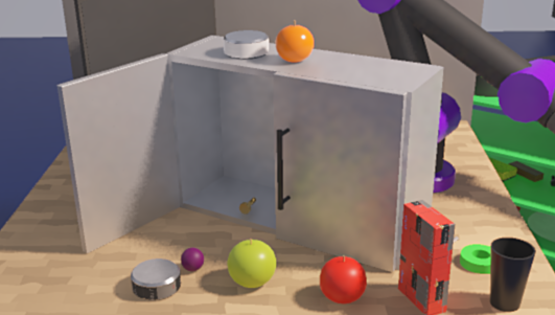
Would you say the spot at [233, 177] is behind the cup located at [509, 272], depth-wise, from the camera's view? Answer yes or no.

Yes

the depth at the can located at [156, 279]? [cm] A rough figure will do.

118 centimeters

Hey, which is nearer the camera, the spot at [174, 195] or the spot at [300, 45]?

The spot at [300, 45]

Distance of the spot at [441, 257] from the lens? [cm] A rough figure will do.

110 centimeters

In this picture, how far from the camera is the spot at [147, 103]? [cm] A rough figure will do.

134 centimeters

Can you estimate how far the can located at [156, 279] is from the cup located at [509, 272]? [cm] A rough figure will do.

57 centimeters

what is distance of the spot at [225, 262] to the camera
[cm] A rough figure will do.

129 centimeters

